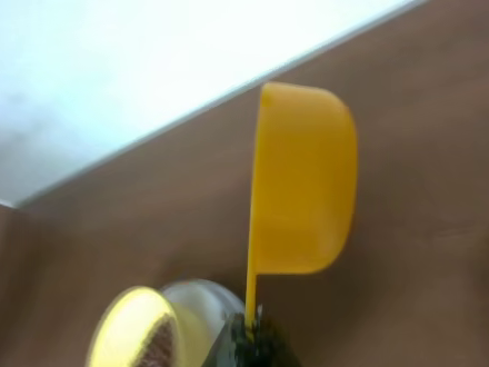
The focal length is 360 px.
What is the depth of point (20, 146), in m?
0.683
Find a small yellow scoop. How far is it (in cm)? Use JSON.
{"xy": [306, 135], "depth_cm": 10.0}
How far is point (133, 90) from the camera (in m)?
0.508
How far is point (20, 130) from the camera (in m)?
0.632
